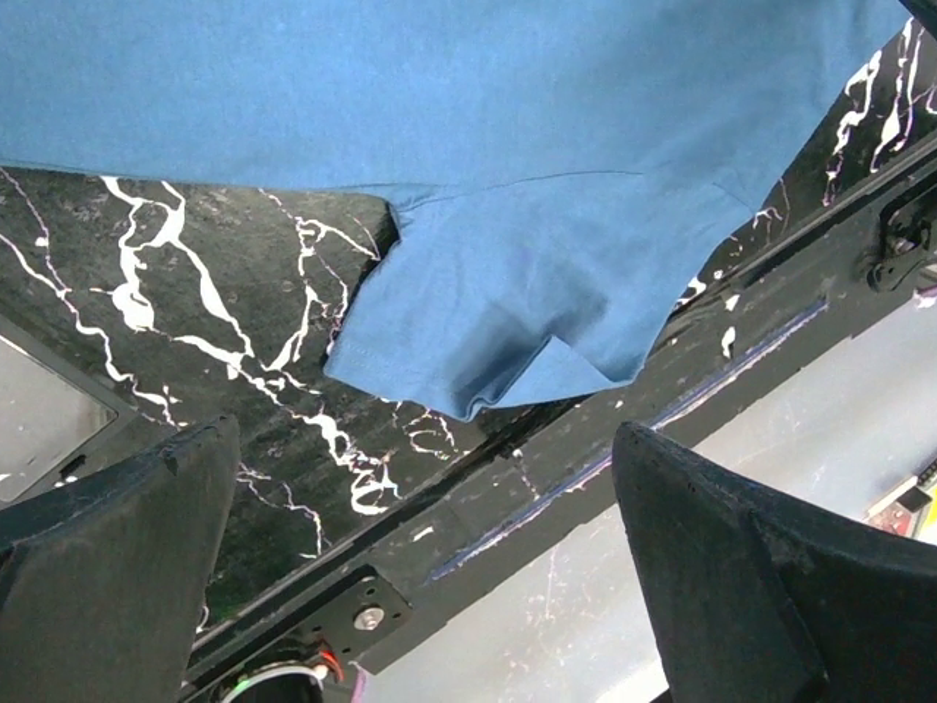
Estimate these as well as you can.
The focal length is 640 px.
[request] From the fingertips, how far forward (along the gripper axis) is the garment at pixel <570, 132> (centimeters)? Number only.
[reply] 16.5
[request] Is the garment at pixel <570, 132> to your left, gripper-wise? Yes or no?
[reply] No.
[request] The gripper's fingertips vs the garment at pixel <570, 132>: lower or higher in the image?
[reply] Lower.
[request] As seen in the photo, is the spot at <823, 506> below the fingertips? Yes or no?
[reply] Yes.
